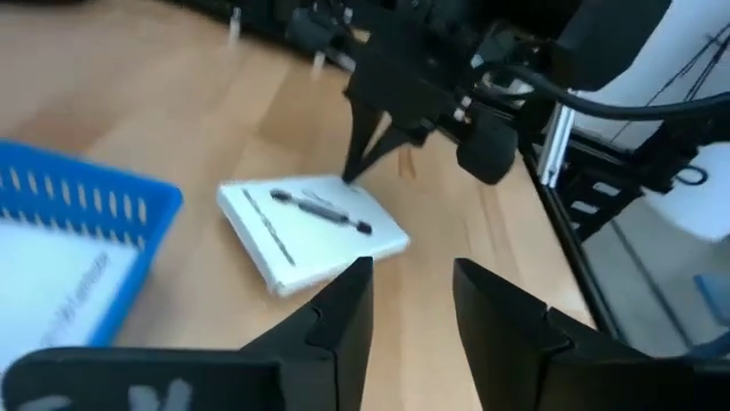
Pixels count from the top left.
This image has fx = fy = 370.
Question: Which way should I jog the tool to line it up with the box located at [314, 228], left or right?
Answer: left

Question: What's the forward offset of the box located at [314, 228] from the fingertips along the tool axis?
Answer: 138 millimetres

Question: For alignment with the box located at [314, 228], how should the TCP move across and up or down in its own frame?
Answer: 48 millimetres to the left, 44 millimetres down

